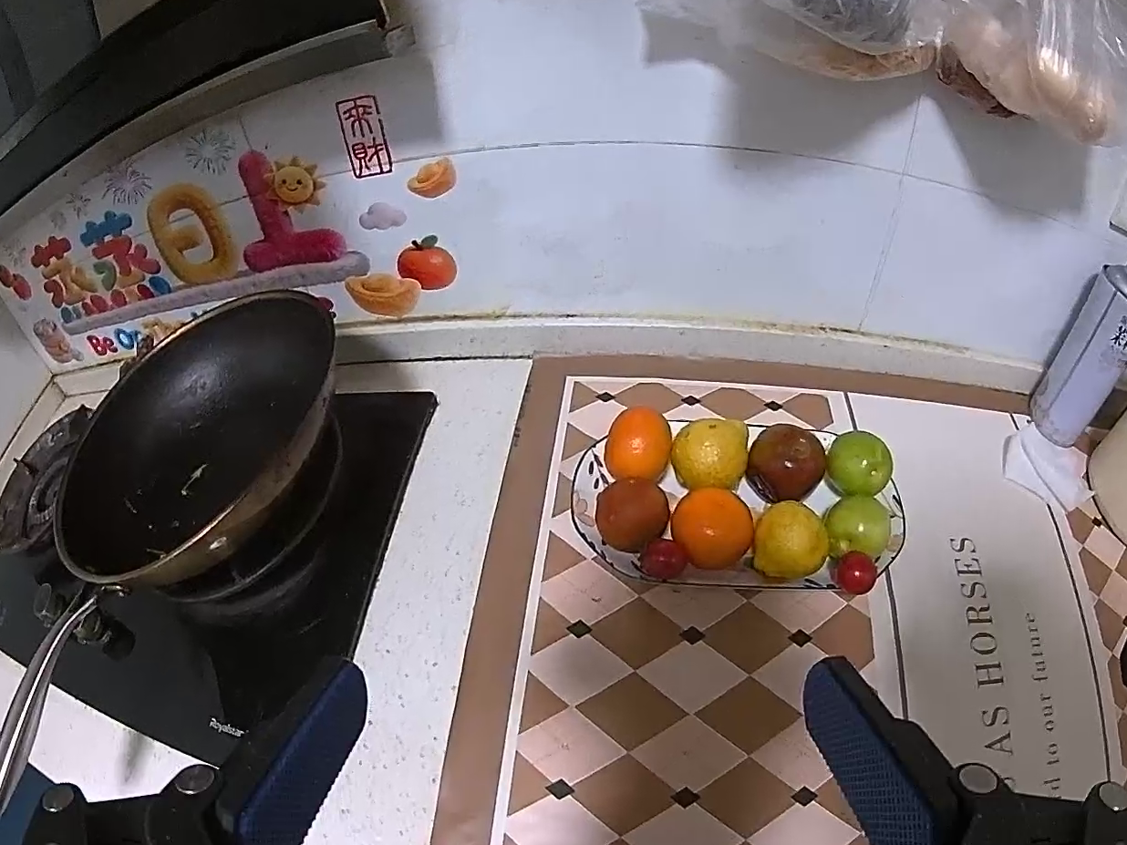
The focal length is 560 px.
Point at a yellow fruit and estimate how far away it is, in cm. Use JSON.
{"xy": [712, 450], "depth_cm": 41.7}
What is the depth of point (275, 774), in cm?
7.2
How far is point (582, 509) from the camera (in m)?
0.440
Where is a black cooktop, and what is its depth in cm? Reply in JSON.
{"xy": [185, 680], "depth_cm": 38.3}
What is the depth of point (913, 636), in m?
0.379
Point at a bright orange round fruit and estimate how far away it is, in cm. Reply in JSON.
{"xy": [712, 524], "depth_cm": 39.0}
